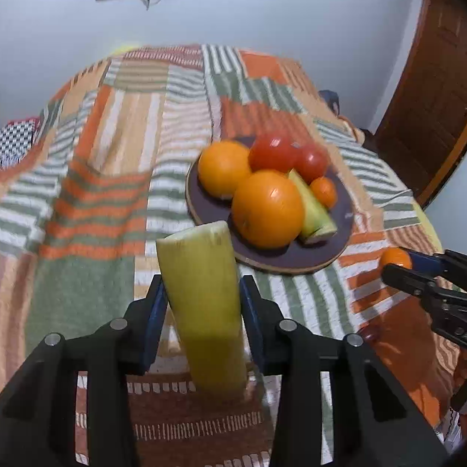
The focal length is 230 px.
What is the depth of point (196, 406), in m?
0.12
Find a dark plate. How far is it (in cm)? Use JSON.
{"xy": [298, 258], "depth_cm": 19.7}
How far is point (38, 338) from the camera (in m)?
0.13
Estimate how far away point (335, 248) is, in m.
0.20
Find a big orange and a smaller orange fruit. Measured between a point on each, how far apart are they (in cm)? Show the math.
Big orange: at (267, 209), depth ≈ 16.9 cm
Smaller orange fruit: at (323, 188), depth ≈ 21.9 cm
Difference across the image ≈ 8.3 cm
Depth difference = 21.9 - 16.9 = 5.0 cm
Distance = √(difference across the image² + depth difference²) = √(8.3² + 5.0²) = 9.7 cm
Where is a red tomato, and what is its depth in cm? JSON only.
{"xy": [273, 150], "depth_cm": 19.1}
